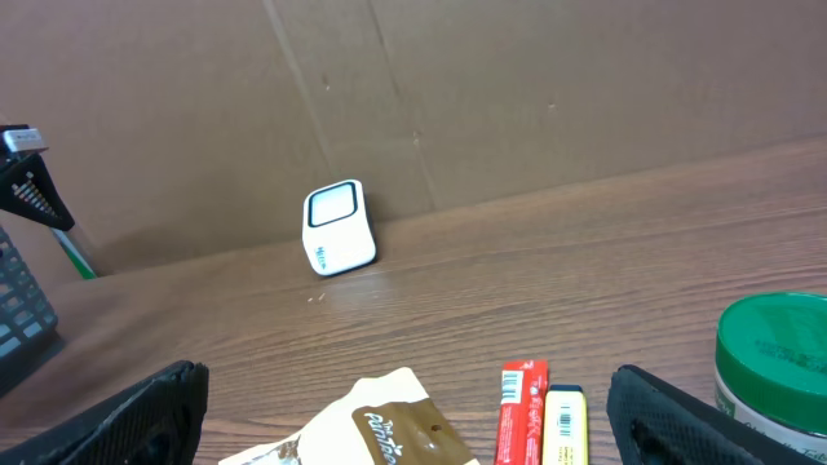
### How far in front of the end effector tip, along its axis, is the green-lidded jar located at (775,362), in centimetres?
Something like 6.5 centimetres.

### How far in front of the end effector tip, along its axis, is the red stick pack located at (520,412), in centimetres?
Something like 13.1 centimetres.

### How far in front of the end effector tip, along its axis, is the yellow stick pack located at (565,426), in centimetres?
Something like 11.1 centimetres.

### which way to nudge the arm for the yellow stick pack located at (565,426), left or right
Looks like right.

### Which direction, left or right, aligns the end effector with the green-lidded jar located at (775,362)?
Right, as far as I can tell.

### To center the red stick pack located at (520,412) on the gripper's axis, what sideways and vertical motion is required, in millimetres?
The alignment correction needed for the red stick pack located at (520,412) in the gripper's frame is 72 millimetres to the right and 154 millimetres down.

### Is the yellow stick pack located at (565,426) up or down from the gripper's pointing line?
You'd move down.

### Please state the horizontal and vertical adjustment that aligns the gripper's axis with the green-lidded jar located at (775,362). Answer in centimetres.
Go 15.4 centimetres to the right and 5.2 centimetres down.

